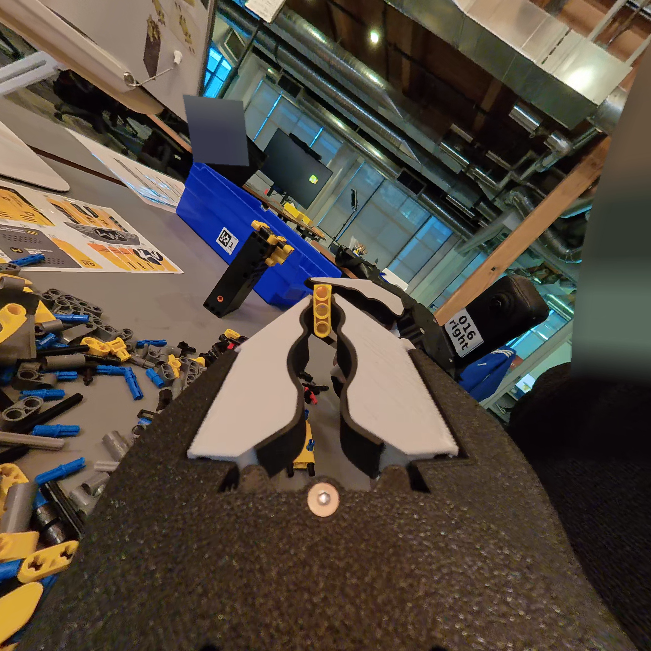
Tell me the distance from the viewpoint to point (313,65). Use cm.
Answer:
The distance between the lens and point (313,65) is 488.0 cm.
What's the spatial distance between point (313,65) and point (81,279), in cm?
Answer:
As the crow flies, point (313,65) to point (81,279) is 655.7 cm.
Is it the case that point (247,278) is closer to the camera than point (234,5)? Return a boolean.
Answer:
true
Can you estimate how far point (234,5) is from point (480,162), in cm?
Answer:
The distance of point (480,162) from point (234,5) is about 502.8 cm.
